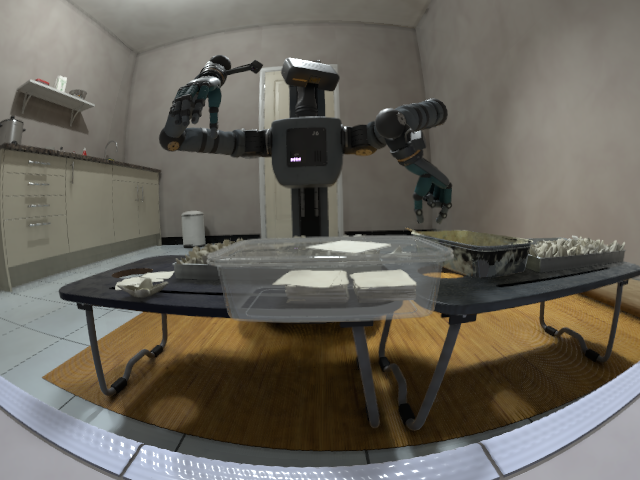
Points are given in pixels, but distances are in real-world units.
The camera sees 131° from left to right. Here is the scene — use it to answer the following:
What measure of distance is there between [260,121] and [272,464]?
3.093 m

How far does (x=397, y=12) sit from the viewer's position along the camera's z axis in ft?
7.962

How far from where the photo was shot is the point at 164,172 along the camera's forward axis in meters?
2.935

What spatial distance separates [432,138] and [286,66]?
8.342ft

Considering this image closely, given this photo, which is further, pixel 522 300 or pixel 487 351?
pixel 487 351

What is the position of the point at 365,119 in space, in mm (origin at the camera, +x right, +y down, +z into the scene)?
(505, -1338, 2887)

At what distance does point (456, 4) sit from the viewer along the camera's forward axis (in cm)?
168.6

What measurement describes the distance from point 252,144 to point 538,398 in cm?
101.4

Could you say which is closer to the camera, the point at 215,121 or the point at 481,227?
the point at 215,121

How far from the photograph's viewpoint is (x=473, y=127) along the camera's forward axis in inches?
76.86

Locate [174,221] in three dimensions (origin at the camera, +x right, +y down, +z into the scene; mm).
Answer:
(-1724, -219, 3008)

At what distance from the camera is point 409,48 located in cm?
276.8

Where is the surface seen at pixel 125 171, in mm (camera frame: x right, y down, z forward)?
(-1927, -679, 2253)

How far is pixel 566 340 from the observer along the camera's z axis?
0.551 meters

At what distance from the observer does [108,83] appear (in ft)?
7.585

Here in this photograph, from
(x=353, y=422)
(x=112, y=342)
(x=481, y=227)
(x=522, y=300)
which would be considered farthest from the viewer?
(x=481, y=227)

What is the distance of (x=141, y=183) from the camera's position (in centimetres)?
255.6

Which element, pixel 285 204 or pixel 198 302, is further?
pixel 285 204

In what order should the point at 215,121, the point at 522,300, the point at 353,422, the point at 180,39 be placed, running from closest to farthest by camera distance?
the point at 522,300, the point at 353,422, the point at 215,121, the point at 180,39

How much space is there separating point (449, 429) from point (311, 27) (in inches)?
148.34

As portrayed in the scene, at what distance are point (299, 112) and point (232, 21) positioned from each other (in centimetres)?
293.5

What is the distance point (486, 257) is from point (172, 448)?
594 mm

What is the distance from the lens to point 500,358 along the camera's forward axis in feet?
1.832
